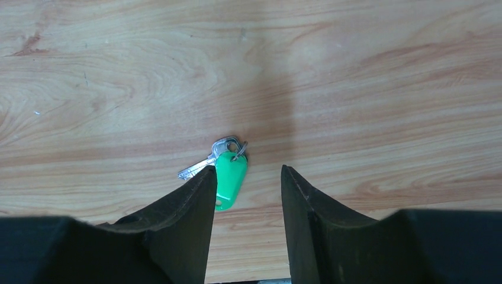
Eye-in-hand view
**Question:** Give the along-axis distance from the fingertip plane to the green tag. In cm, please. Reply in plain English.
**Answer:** That'd be 1.5 centimetres.

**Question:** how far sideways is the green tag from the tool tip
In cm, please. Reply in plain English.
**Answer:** Looks like 0.6 centimetres to the left.

